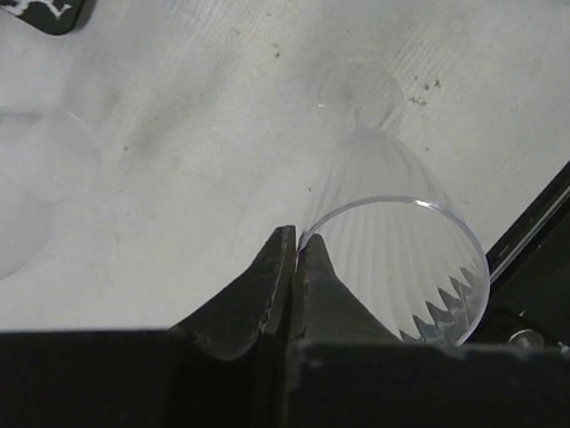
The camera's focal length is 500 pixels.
### From the camera, how far is the point at (394,151)?
335 millimetres

### i need the depth for the point at (70,247)
390 millimetres

### closest to cam between the point at (131,50) and the point at (527,341)?
the point at (131,50)

### distance from camera to the point at (141,184)?
365 millimetres

